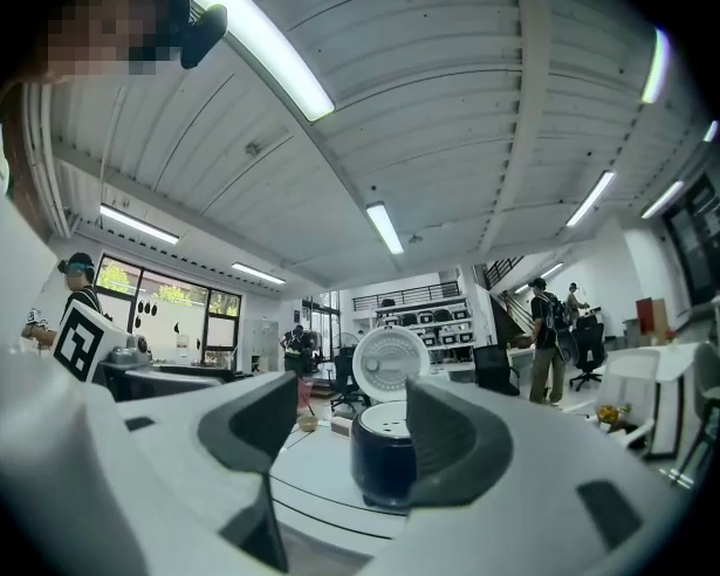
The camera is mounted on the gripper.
distant one of the surface at (278, 242), the surface at (459, 185): The surface at (278, 242)
camera depth of the surface at (351, 219): 239 cm
camera range to the surface at (276, 224): 230 cm
farthest of the surface at (295, 212) and the surface at (262, 288): The surface at (262, 288)
distance between the surface at (276, 224) and the surface at (260, 226): 27 cm
